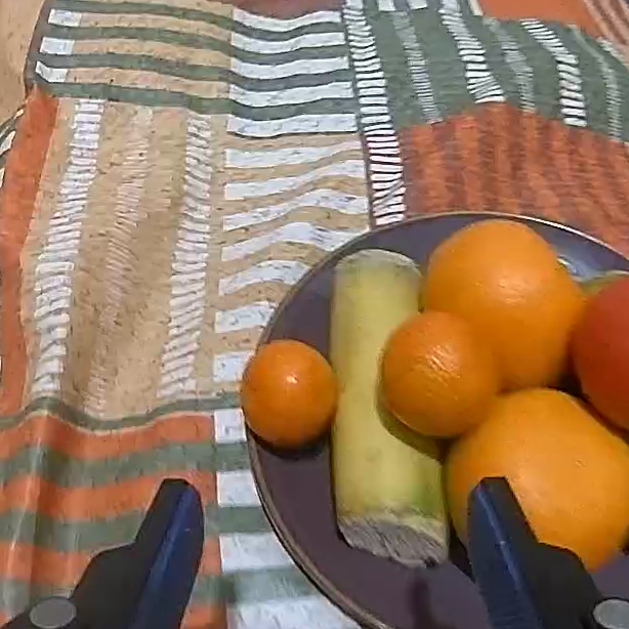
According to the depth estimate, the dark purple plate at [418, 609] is 184 millimetres from the camera.
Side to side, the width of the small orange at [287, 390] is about 31 millimetres.
